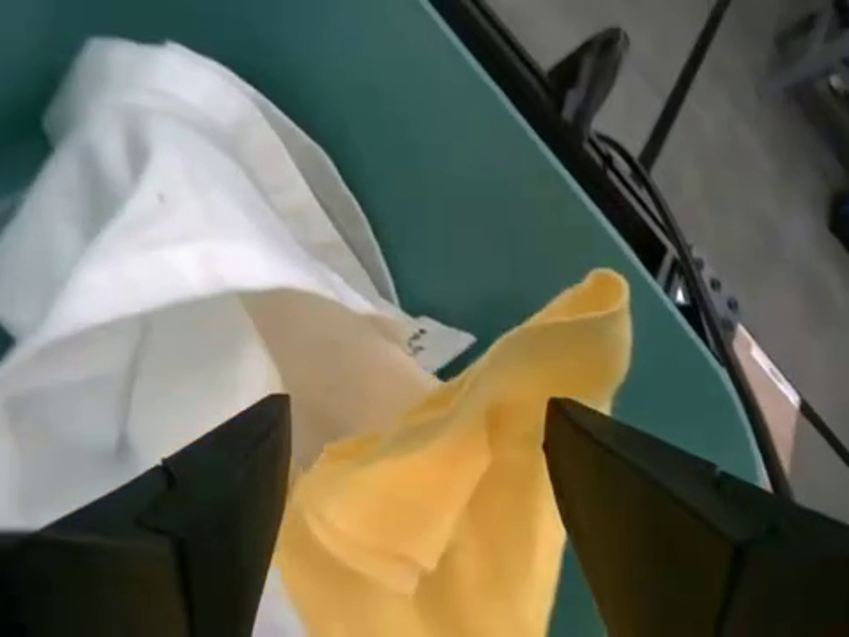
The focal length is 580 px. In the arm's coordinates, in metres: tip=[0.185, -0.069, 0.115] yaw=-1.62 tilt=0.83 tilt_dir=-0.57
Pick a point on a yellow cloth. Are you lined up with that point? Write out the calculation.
Yellow cloth: pixel (420, 551)
Spot straight below the gripper: (226, 468)
Offset right in the image ≈ 0.015 m
Offset up in the image ≈ -0.024 m
Image right, in the arm's axes = (cos(yaw), sin(yaw)) = (cos(-1.62), sin(-1.62)) = (-0.049, -0.999)
Image up, in the arm's axes = (-sin(yaw), cos(yaw)) = (0.999, -0.049)
Move = offset right × image right + offset up × image up = 0.015 × (-0.049, -0.999) + (-0.024) × (0.999, -0.049) = (-0.025, -0.014) m
Goal = tip + move = (0.185, -0.069) + (-0.025, -0.014) = (0.160, -0.083) m
Length of the move = √((-0.025)² + (-0.014)²) = 0.029 m
Lined up (within 0.02 m)? 0.029 ≥ 0.02, so no
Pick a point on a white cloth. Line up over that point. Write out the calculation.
White cloth: pixel (175, 283)
Spot straight below the gripper: (226, 468)
Offset right in the image ≈ -0.043 m
Offset up in the image ≈ 0.027 m
Image right, in the arm's axes = (cos(yaw), sin(yaw)) = (cos(-1.62), sin(-1.62)) = (-0.049, -0.999)
Image up, in the arm's axes = (-sin(yaw), cos(yaw)) = (0.999, -0.049)
Move = offset right × image right + offset up × image up = -0.043 × (-0.049, -0.999) + 0.027 × (0.999, -0.049) = (0.029, 0.042) m
Goal = tip + move = (0.185, -0.069) + (0.029, 0.042) = (0.214, -0.027) m
Length of the move = √(0.029² + 0.042²) = 0.051 m
Lined up before the move (within 0.02 m)? 0.051 ≥ 0.02, so no
